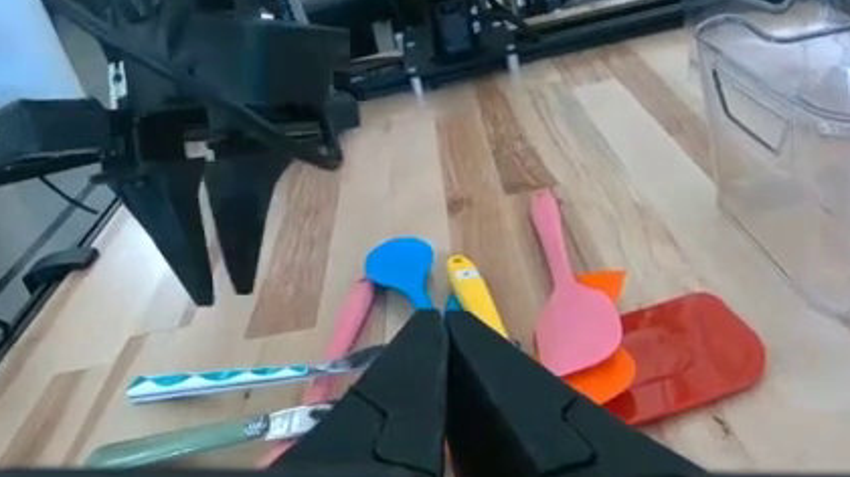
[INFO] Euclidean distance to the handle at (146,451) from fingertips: 276 millimeters
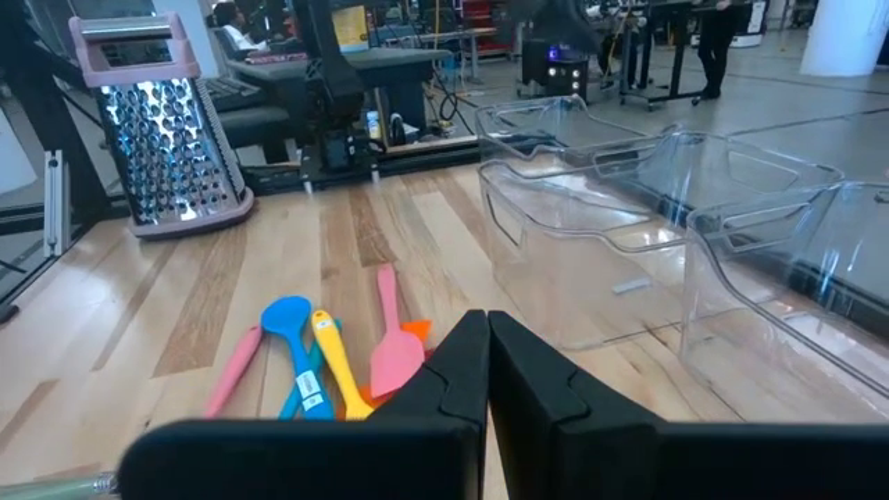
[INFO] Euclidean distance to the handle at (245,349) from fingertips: 314 millimeters
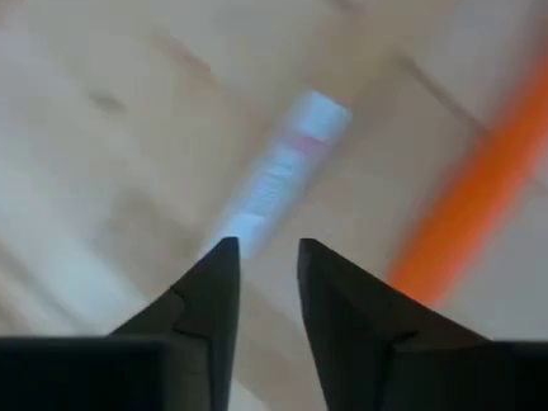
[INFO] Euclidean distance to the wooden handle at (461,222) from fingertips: 65 millimeters
